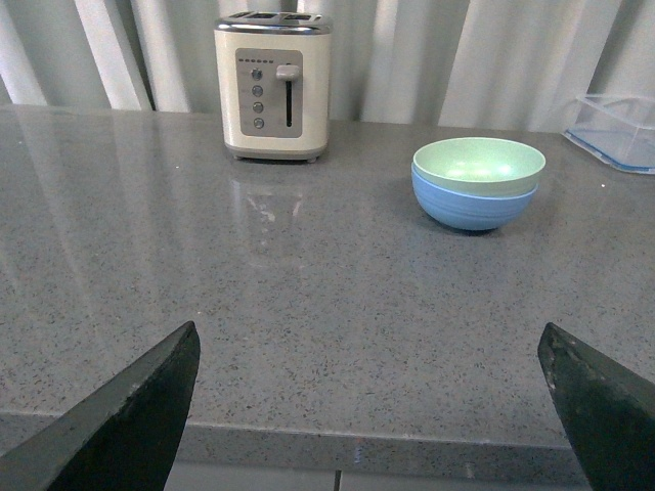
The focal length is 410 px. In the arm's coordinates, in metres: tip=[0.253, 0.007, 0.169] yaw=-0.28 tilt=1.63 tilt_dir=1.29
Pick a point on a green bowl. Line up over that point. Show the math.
Green bowl: at (494, 168)
Where the gripper would land: below the image
Offset right in the image ~ 0.189 m
Offset up in the image ~ 0.386 m
Image right, in the arm's axes = (cos(yaw), sin(yaw)) = (cos(-0.28), sin(-0.28)) = (0.961, -0.276)
Image up, in the arm's axes = (-sin(yaw), cos(yaw)) = (0.276, 0.961)
Move = offset right * image right + offset up * image up = 0.189 * (0.961, -0.276) + 0.386 * (0.276, 0.961) = (0.288, 0.319) m
New position = tip + move = (0.253, 0.007) + (0.288, 0.319) = (0.541, 0.326) m
Length of the move = sqrt(0.288**2 + 0.319**2) = 0.430 m
Lined up already (within 0.02 m)? 0.430 >= 0.02, so no
